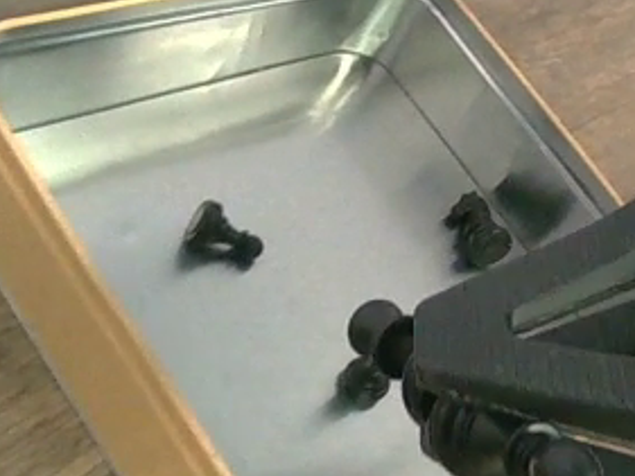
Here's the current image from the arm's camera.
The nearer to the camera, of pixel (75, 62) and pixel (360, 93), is pixel (75, 62).
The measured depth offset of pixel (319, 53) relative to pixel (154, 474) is 134 millimeters.
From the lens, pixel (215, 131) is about 331 millimeters away.
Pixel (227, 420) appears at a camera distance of 271 millimeters.
